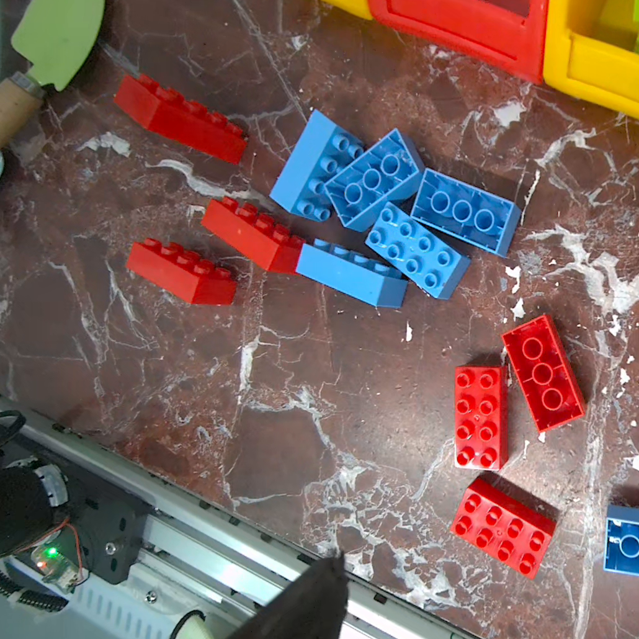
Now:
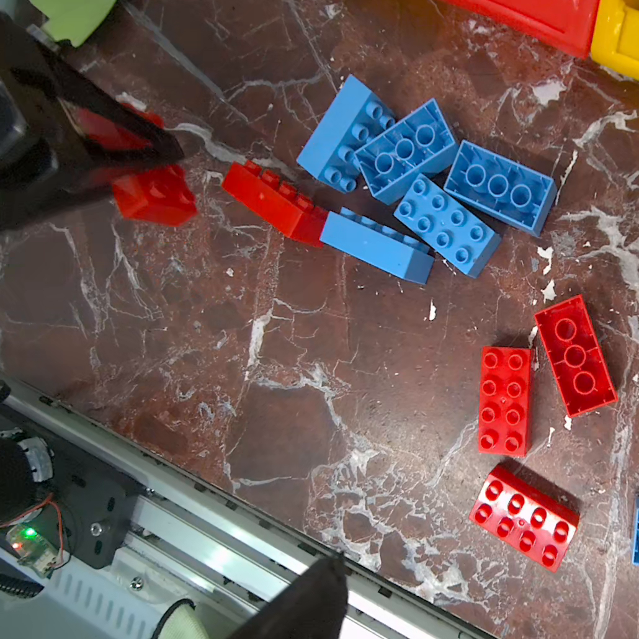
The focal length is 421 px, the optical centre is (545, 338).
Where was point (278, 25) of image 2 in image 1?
[248, 59]
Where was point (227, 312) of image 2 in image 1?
[217, 340]
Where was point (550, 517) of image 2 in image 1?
[526, 527]
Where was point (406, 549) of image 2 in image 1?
[395, 559]
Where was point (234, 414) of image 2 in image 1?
[230, 437]
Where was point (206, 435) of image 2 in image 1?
[206, 457]
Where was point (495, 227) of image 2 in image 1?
[462, 251]
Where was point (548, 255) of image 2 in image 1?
[516, 274]
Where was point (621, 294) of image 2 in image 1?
[588, 310]
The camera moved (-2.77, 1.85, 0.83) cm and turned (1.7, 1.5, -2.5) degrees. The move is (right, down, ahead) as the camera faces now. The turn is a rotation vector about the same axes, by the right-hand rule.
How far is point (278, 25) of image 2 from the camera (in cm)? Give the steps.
Same point in image 1: (248, 59)
Lens distortion: small, but non-square pixels can throw off triangulation
Depth: about 31.2 cm
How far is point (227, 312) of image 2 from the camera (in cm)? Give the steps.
Same point in image 1: (217, 340)
Lens distortion: small
Corrected for the turn = (217, 340) rotated by (-1.7, -1.5, 2.5) degrees = (199, 338)
Shift in x = 199 - 227 = -28 px
Pixels from centre = 199 - 545 = -346 px
Depth = (focal length * move right - pixels from centre * move ahead) / shift = (421 * (-2.77) - (-346) * 0.83) / (-28) = (-1166.17 - (-287.18)) / (-28) = -878.99 / (-28) = 31.4 cm
